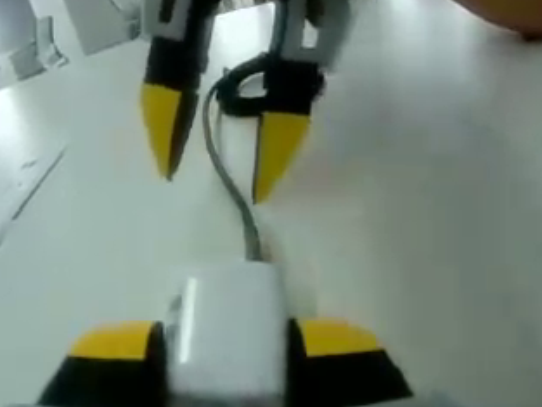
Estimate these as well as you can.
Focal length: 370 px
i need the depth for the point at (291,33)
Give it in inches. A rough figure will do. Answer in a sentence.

The point at (291,33) has a depth from the camera of 6 inches.

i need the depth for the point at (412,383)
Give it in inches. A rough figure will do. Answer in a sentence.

The point at (412,383) has a depth from the camera of 4 inches.

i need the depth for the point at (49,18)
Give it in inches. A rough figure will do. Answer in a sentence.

The point at (49,18) has a depth from the camera of 101 inches.

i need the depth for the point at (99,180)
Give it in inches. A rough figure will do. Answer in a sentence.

The point at (99,180) has a depth from the camera of 10 inches.

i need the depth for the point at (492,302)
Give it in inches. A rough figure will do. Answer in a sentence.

The point at (492,302) has a depth from the camera of 5 inches.

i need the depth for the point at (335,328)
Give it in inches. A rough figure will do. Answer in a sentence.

The point at (335,328) has a depth from the camera of 4 inches.

